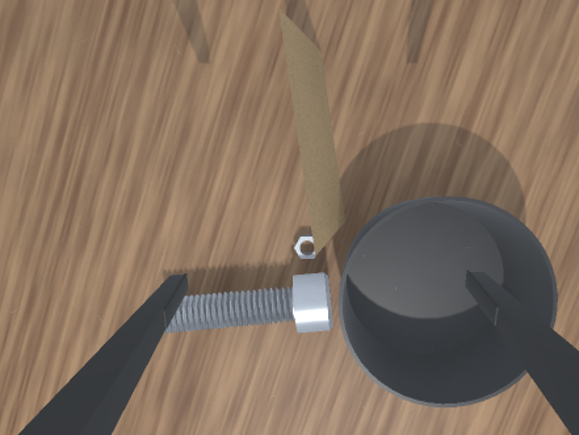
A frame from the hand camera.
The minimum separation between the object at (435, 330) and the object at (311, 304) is 0.5 centimetres.
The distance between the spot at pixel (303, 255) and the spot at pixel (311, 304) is 3.1 centimetres.
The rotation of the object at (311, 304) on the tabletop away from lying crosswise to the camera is 6°.
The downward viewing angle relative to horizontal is 81°.
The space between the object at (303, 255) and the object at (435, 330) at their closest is 1.5 centimetres.
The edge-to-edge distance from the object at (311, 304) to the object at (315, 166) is 2.4 centimetres.
